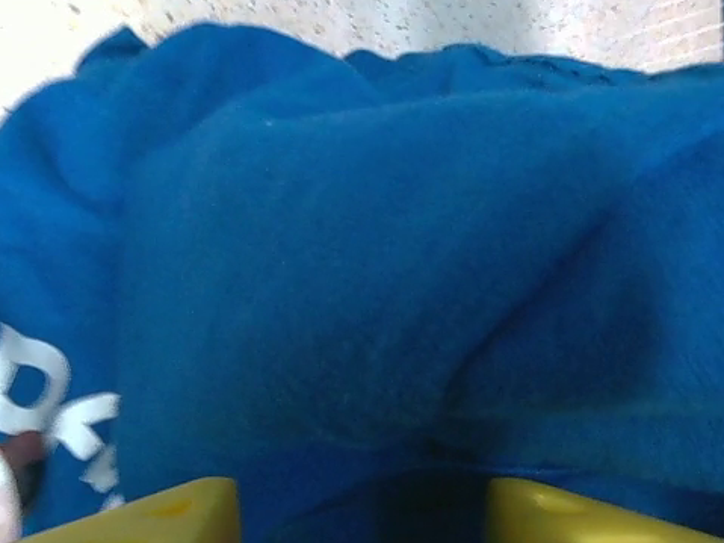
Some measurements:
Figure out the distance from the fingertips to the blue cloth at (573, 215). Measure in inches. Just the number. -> 2.2
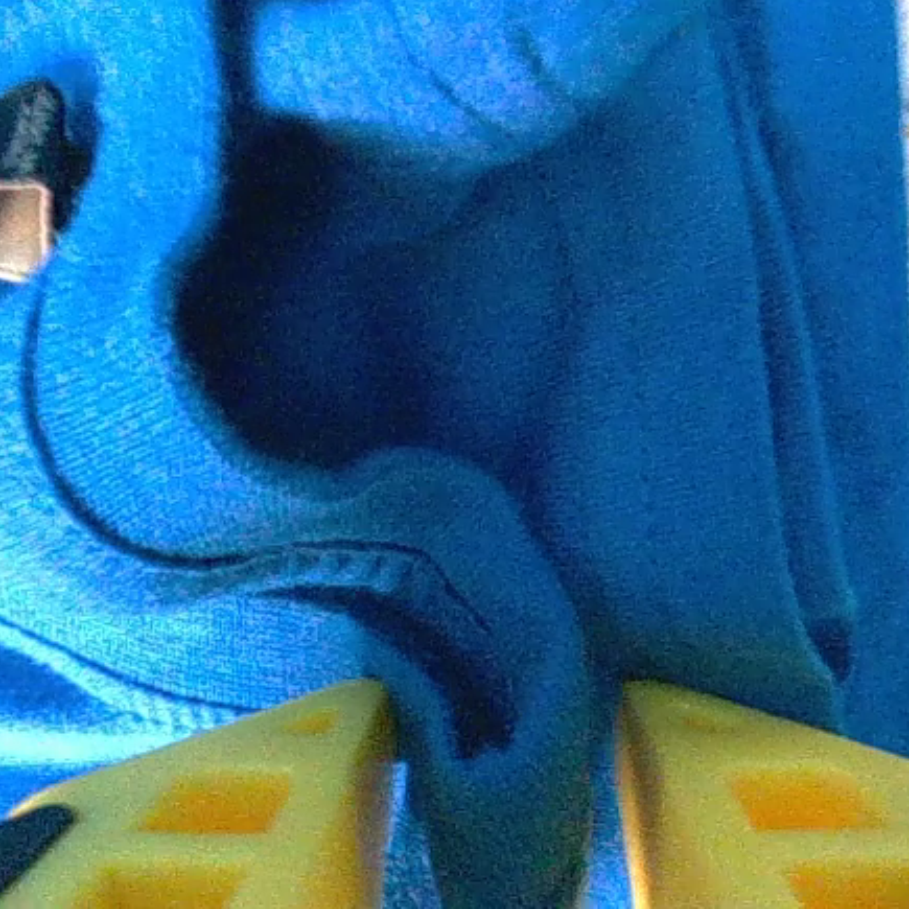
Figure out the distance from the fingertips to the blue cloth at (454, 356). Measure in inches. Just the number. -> 1.6
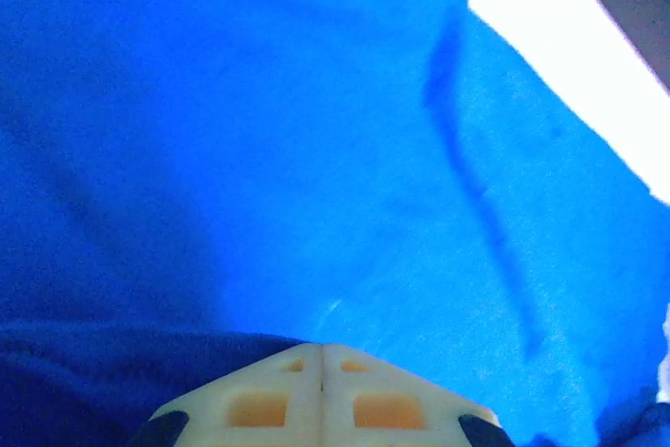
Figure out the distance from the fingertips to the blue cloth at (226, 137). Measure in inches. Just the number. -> 3.1
